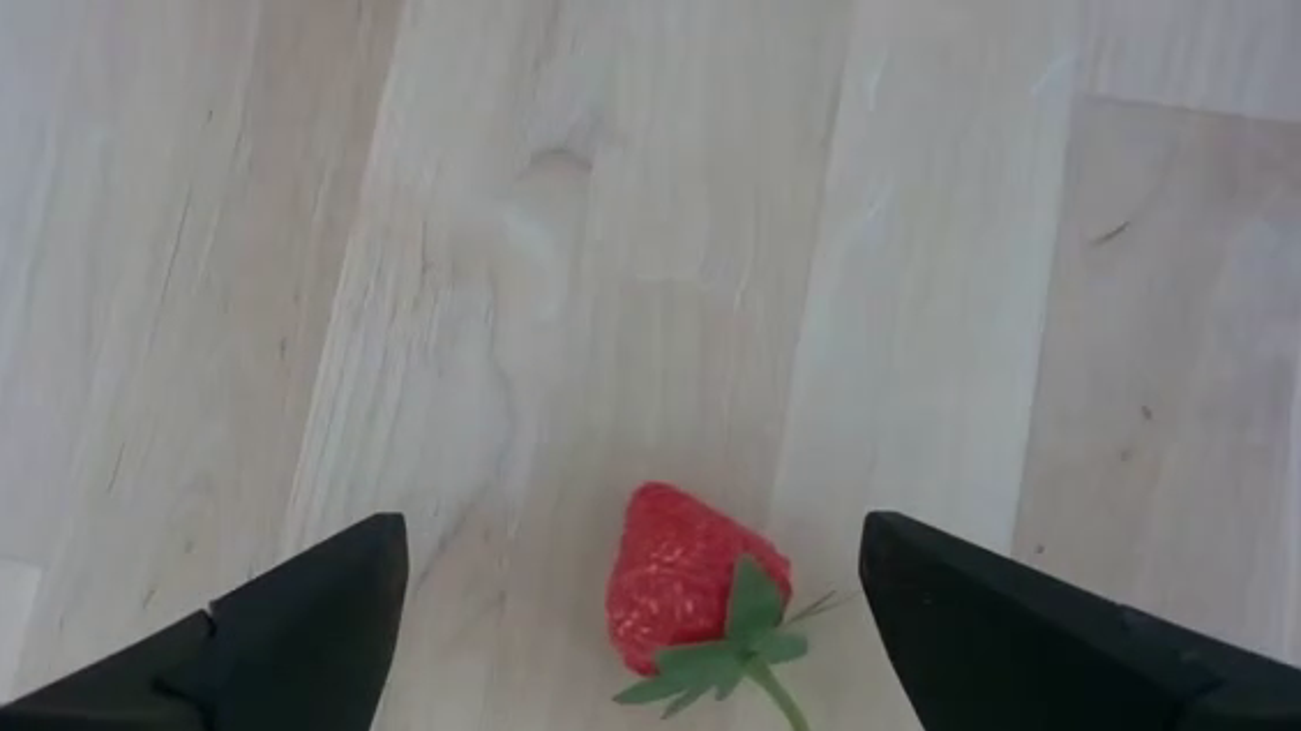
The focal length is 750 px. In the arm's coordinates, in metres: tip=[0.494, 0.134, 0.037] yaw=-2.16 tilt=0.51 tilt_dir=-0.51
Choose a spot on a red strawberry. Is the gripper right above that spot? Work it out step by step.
Red strawberry: at (688, 584)
Going straight down, the gripper lands at: (637, 550)
Gap right in the picture: about 0.007 m
Gap up in the picture: about -0.006 m
Picture right, in the arm's axes = (cos(yaw), sin(yaw)) = (cos(-2.16), sin(-2.16)) = (-0.556, -0.831)
Picture up, in the arm's axes = (-sin(yaw), cos(yaw)) = (0.831, -0.556)
Move = gap right * picture right + gap up * picture up = 0.007 * (-0.556, -0.831) + (-0.006) * (0.831, -0.556) = (-0.009, -0.002) m
Goal = tip + move = (0.494, 0.134) + (-0.009, -0.002) = (0.485, 0.132) m
Length of the move = sqrt((-0.009)^2 + (-0.002)^2) = 0.009 m
Lined up (within 0.02 m)? 0.009 < 0.02, so yes
